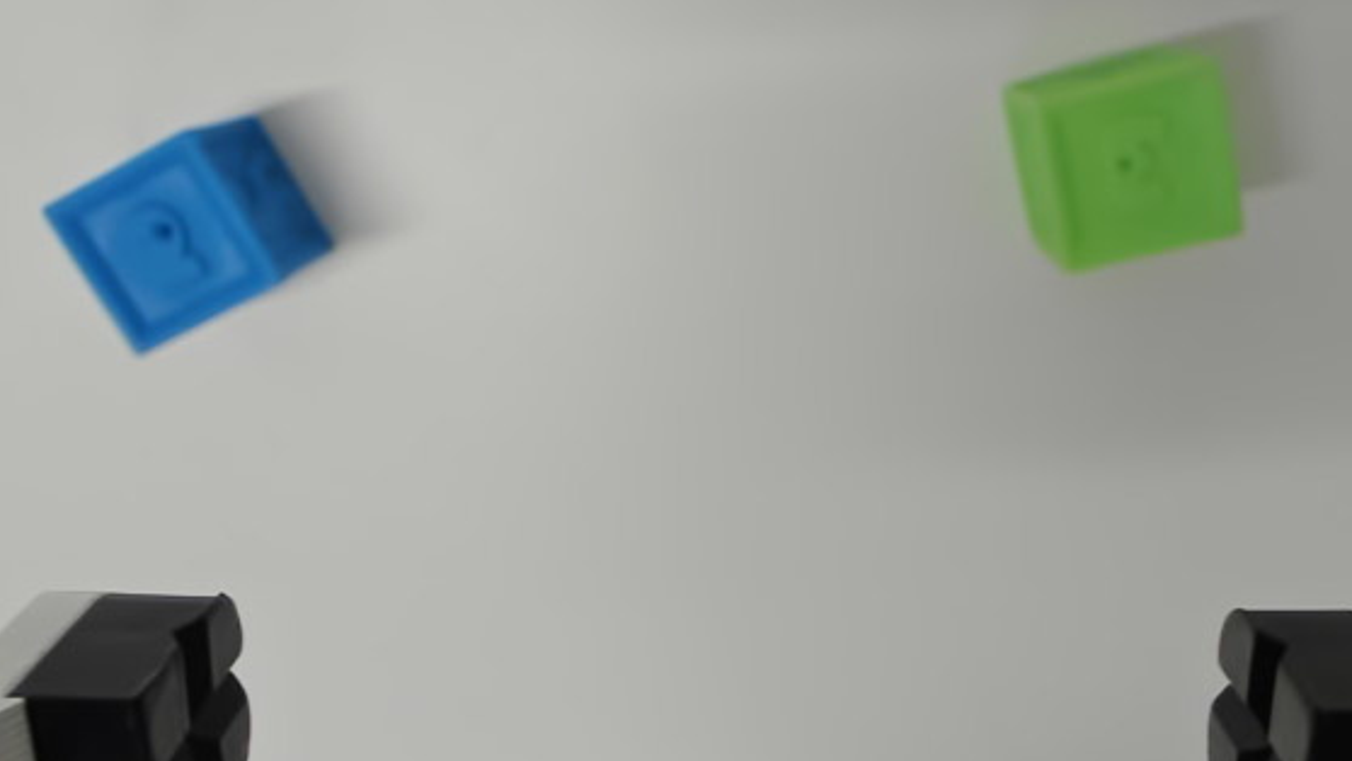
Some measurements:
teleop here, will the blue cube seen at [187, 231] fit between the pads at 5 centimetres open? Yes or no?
No.
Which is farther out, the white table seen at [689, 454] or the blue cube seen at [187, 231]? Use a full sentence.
Of the white table and the blue cube seen at [187, 231], the one sitting further away is the white table.
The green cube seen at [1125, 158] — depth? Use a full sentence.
The camera is separated from the green cube seen at [1125, 158] by 37 centimetres.
